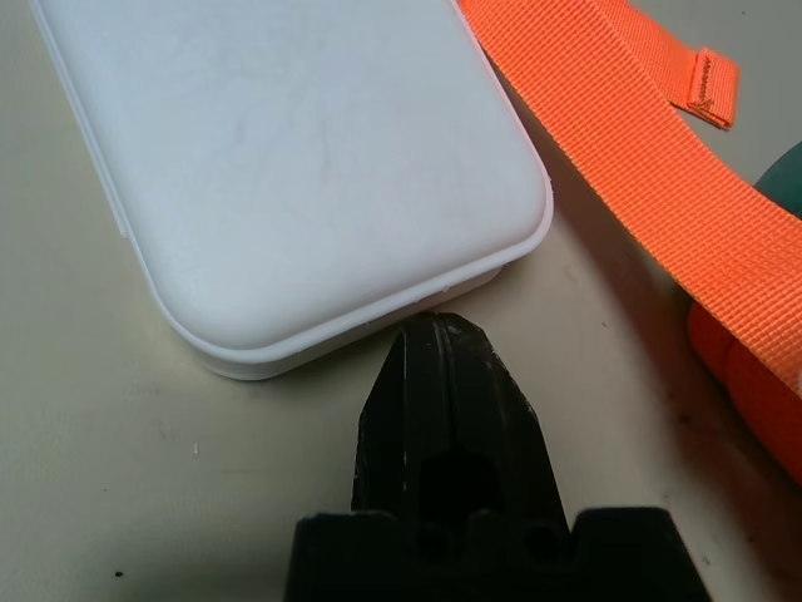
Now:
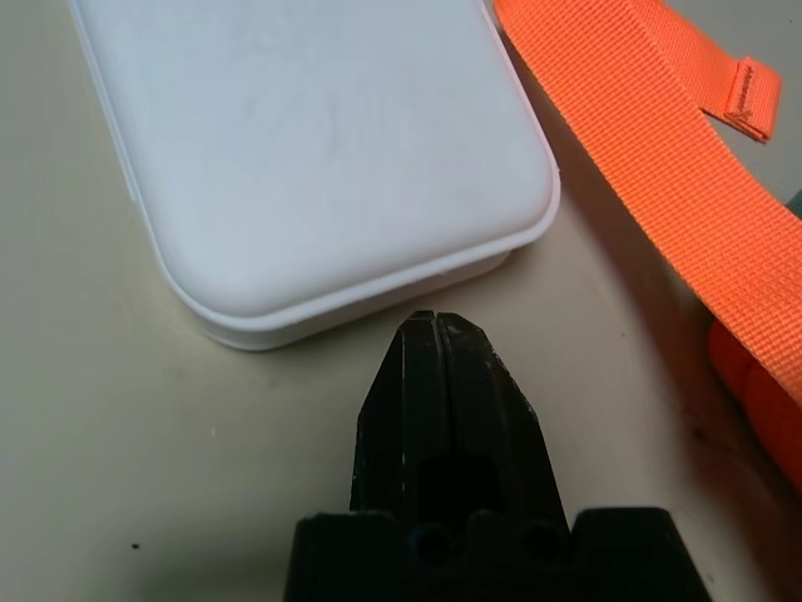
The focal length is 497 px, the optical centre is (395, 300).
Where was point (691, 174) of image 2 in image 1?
[661, 162]
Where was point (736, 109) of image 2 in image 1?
[698, 99]
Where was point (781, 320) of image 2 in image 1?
[757, 298]
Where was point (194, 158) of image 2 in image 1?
[171, 169]
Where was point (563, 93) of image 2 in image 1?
[533, 90]
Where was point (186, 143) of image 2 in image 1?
[161, 154]
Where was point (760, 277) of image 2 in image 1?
[734, 258]
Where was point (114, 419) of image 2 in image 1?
[101, 439]
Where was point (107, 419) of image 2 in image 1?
[93, 440]
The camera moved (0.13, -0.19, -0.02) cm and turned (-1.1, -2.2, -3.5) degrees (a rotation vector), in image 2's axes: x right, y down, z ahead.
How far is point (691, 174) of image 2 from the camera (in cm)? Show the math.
In image 1: (661, 162)
Lens distortion: small
Without the rotation = (661, 162) rotated by (1.1, 2.2, 3.5) degrees = (696, 166)
Parallax in y = 166 - 174 = -8 px, too small to triangulate
Depth ~ 12.1 cm
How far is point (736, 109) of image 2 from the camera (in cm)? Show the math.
In image 1: (698, 99)
Lens distortion: small
Without the rotation = (698, 99) rotated by (1.1, 2.2, 3.5) degrees = (740, 103)
Parallax in y = 103 - 109 = -6 px, too small to triangulate
Depth ~ 17.0 cm
